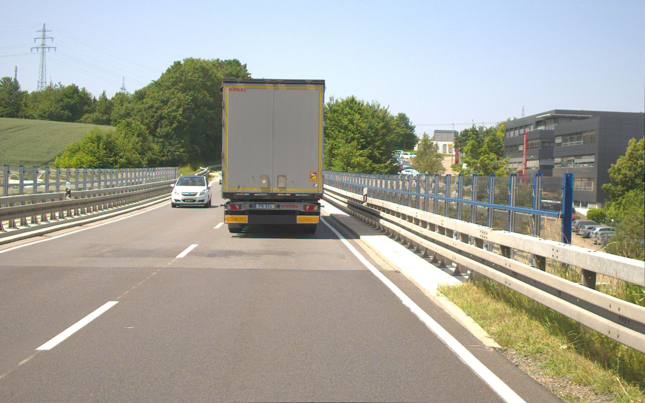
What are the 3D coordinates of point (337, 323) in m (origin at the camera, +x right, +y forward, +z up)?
(0.19, 12.53, -1.37)

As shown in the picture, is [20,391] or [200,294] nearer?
[20,391]

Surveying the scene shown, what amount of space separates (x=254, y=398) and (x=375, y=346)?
2.90 metres

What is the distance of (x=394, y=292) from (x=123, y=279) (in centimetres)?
425

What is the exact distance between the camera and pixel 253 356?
32.8 feet

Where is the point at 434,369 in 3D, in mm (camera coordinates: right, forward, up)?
(938, 9423, -1398)

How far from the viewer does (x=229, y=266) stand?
20062 millimetres

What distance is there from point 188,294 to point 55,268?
170 inches

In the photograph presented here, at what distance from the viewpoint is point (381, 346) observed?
10920 mm

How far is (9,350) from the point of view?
10135 mm

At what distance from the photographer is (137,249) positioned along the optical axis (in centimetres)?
2409

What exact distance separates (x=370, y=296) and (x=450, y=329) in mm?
3528

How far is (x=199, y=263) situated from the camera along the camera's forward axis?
815 inches

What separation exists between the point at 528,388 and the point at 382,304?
19.6 feet

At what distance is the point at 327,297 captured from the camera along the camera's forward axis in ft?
49.7

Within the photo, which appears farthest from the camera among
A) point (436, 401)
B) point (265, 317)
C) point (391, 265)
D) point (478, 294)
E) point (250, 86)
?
point (250, 86)

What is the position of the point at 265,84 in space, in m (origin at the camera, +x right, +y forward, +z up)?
(-1.34, 28.19, 2.75)

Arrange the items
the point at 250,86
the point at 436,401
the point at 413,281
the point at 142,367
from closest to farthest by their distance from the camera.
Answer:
the point at 436,401, the point at 142,367, the point at 413,281, the point at 250,86

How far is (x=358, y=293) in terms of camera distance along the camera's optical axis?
15.6 meters

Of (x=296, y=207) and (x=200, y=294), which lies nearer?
(x=200, y=294)

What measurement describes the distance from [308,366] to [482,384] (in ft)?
5.29

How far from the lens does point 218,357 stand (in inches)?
394

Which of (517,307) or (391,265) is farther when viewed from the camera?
(391,265)
